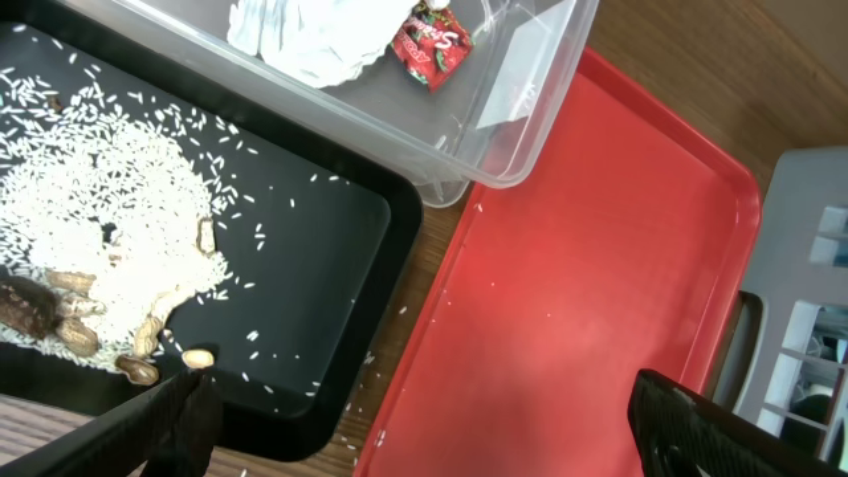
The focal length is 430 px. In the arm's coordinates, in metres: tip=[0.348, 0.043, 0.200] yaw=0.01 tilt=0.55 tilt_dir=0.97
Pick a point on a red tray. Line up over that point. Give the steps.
Red tray: at (584, 292)
Going straight down, the gripper lands at: (322, 284)
Offset right in the picture ≈ 0.222 m
Offset up in the picture ≈ -0.014 m
Picture right, in the arm's axes = (cos(yaw), sin(yaw)) = (cos(0.01), sin(0.01)) = (1.000, 0.010)
Picture up, in the arm's axes = (-sin(yaw), cos(yaw)) = (-0.010, 1.000)
Move = offset right × picture right + offset up × picture up = 0.222 × (1.000, 0.010) + (-0.014) × (-0.010, 1.000) = (0.222, -0.012) m
New position = tip + move = (0.348, 0.043) + (0.222, -0.012) = (0.570, 0.031) m
Length of the move = √(0.222² + (-0.012)²) = 0.222 m
Lined up already (within 0.02 m)? 0.222 ≥ 0.02, so no
